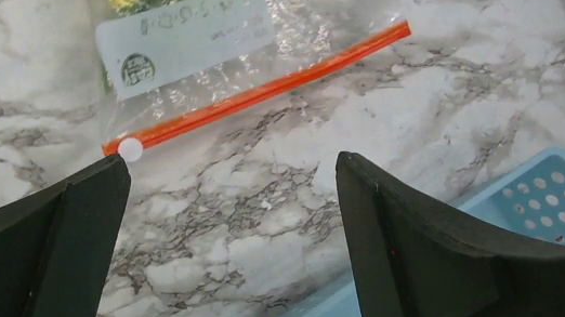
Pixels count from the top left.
Would the blue basket located at (542,201) be right of centre in a horizontally flipped copy of this image?
no

From the point of view of a person staring straight into this camera, is the blue basket located at (542,201) toward their right or left?
left

